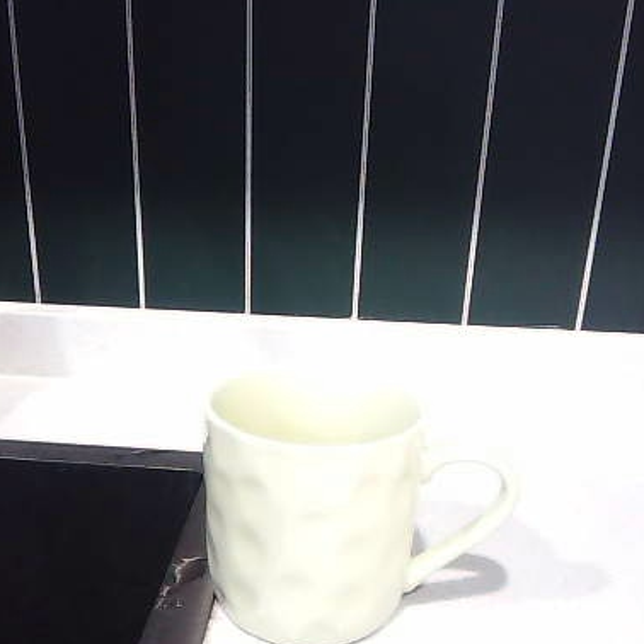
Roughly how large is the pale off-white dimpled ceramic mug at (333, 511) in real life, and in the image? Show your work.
Real size ≈ 12.0 cm
Opposite edges: (208, 511), (510, 511)
Apparent size = 510 - 208 = 302 px
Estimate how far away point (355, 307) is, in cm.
54.8
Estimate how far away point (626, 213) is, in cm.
50.8
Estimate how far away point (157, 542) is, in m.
0.455
